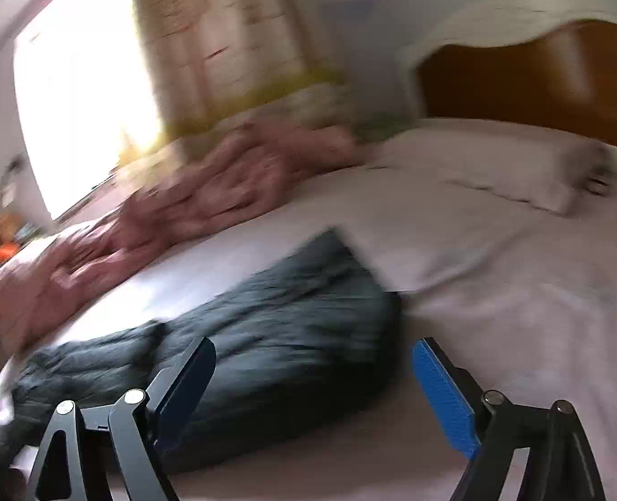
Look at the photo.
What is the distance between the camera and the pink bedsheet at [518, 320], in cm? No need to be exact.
roughly 21 cm
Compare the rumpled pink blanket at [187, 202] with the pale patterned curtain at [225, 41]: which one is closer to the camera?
the rumpled pink blanket
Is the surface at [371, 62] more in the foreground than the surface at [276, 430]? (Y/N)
N
